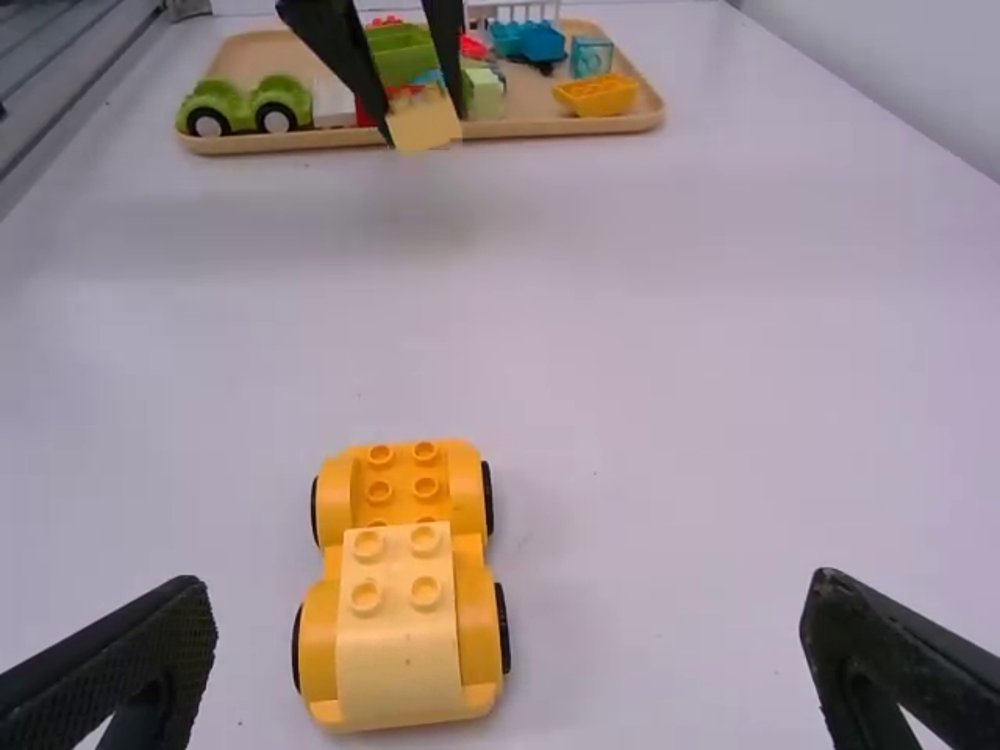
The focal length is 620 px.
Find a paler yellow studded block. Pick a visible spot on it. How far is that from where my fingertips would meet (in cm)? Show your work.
Where the fingertips would meet: pixel (506, 607), depth ≈ 9.5 cm
Paler yellow studded block: pixel (399, 616), depth ≈ 16.5 cm
Forward = object depth - fingertip depth = 16.5 - 9.5 = 7.0 cm
Right of the fingertips ≈ -2.8 cm
Down from the fingertips ≈ 2.8 cm
Total distance = sqrt(forward^2 + right^2 + down^2) = sqrt(7.0^2 + (-2.8)^2 + 2.8^2) = 8.0 cm
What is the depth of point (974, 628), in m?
0.202
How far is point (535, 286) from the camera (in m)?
0.333
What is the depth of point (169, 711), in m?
0.084
